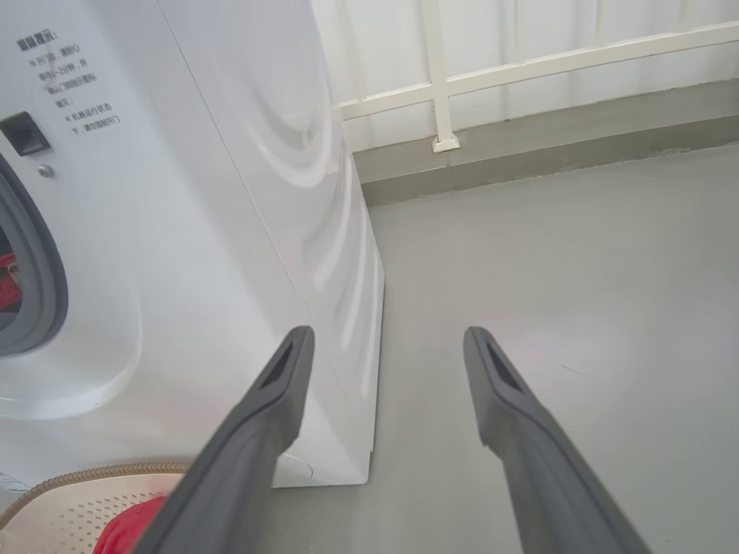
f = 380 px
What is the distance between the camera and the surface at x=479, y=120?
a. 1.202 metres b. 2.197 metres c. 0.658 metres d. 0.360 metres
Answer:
a.
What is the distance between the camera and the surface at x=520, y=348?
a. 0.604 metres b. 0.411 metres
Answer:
a.
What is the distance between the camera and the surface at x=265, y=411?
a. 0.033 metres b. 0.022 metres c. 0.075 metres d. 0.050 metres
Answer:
c.
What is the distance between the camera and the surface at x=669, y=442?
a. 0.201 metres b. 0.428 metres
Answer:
b.
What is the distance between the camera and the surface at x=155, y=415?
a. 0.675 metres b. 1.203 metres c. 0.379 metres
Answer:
c.
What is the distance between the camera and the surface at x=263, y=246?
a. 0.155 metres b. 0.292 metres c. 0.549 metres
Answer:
b.
